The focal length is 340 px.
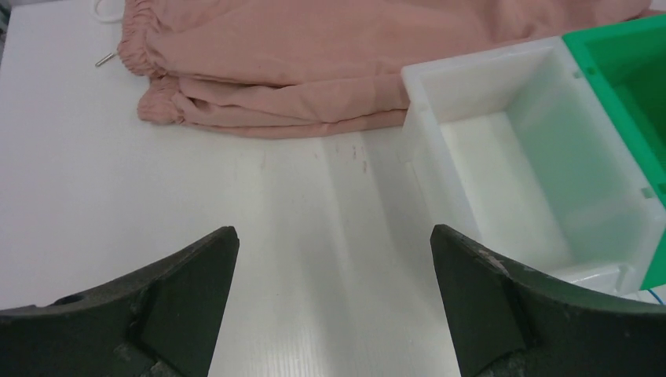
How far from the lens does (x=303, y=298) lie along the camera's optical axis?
25.5cm

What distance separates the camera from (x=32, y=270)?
0.264 meters

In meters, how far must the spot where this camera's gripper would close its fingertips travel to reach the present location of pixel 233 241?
0.043

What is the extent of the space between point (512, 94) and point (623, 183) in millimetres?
112

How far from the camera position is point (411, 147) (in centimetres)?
26.6

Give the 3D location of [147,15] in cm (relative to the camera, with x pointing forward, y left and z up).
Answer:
(29.2, 16.7, 15.2)

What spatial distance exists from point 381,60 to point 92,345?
0.300 m

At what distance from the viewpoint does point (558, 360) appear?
64mm

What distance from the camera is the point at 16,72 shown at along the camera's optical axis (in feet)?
1.090

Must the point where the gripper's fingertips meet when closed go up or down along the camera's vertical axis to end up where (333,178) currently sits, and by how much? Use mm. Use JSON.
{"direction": "up", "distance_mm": 28}

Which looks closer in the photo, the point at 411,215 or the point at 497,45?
the point at 411,215

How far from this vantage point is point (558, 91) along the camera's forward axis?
24.2cm

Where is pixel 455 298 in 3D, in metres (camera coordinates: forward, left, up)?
(0.119, -0.041, -0.038)

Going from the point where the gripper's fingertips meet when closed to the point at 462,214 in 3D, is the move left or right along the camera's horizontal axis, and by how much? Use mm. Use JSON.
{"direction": "right", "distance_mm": 74}

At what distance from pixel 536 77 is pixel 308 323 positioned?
0.255 meters

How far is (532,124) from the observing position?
277 millimetres

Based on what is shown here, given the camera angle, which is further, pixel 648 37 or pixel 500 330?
pixel 648 37

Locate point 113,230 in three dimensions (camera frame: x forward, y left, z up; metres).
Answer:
(0.275, 0.184, -0.033)

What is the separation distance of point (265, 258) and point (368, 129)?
142 mm

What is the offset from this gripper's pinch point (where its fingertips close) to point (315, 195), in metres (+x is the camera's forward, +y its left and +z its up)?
(0.134, 0.017, 0.013)

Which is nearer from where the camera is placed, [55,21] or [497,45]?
[497,45]

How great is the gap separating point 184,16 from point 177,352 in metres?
0.290

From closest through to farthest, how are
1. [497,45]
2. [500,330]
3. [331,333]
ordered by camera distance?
1. [500,330]
2. [331,333]
3. [497,45]

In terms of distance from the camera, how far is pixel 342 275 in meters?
0.261

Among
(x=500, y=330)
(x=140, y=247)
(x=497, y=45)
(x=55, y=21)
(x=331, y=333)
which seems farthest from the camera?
(x=55, y=21)

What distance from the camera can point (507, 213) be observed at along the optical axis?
276 mm

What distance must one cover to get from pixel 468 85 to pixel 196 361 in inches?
9.72
